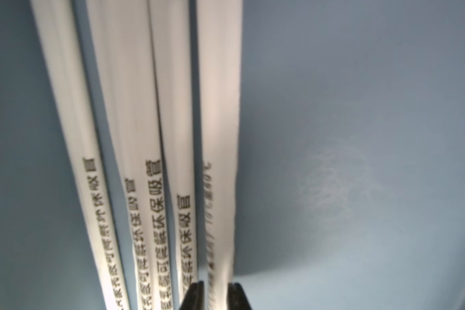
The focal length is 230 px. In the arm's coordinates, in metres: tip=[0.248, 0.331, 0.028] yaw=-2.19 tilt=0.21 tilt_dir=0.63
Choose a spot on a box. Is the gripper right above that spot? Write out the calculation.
Box: at (398, 118)
Going straight down, the gripper lands at: (226, 281)
Offset right in the image ≈ 0.053 m
Offset up in the image ≈ 0.069 m
Image right, in the arm's axes = (cos(yaw), sin(yaw)) = (cos(-2.19), sin(-2.19)) = (-0.580, -0.814)
Image up, in the arm's axes = (-sin(yaw), cos(yaw)) = (0.814, -0.580)
Move = offset right × image right + offset up × image up = 0.053 × (-0.580, -0.814) + 0.069 × (0.814, -0.580) = (0.025, -0.083) m
Goal = tip + move = (0.248, 0.331) + (0.025, -0.083) = (0.273, 0.248) m
Distance to move = √(0.025² + (-0.083)²) = 0.087 m
Lined up (within 0.02 m)? 0.087 ≥ 0.02, so no
